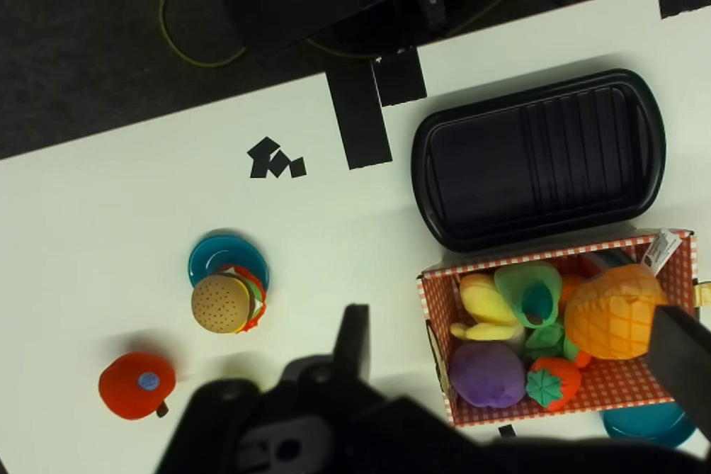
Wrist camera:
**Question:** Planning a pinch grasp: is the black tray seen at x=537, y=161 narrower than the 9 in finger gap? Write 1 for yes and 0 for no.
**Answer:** 1

